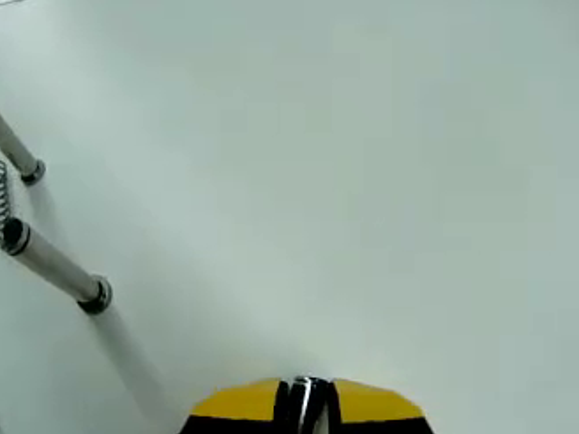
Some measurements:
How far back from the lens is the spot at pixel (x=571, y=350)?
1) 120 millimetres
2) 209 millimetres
1
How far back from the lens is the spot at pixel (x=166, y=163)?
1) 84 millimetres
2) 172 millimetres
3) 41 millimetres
2
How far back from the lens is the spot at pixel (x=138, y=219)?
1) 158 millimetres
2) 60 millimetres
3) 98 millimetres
1
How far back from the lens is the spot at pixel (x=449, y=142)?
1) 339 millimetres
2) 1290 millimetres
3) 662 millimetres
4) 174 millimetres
4
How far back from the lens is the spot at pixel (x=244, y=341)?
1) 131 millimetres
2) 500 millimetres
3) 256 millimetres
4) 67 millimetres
1
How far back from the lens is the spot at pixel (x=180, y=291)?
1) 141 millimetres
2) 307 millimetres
1
